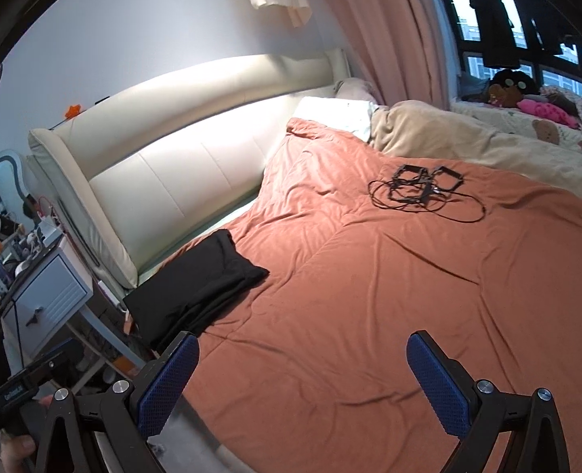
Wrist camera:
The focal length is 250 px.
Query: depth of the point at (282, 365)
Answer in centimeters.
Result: 38.8
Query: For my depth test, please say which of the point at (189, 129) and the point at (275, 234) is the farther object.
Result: point at (189, 129)
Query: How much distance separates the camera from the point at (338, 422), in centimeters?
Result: 27.9
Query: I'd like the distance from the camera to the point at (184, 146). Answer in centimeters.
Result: 87.7
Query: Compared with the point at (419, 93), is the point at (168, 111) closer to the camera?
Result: Yes.
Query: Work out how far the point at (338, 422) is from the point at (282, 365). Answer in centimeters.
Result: 14.3
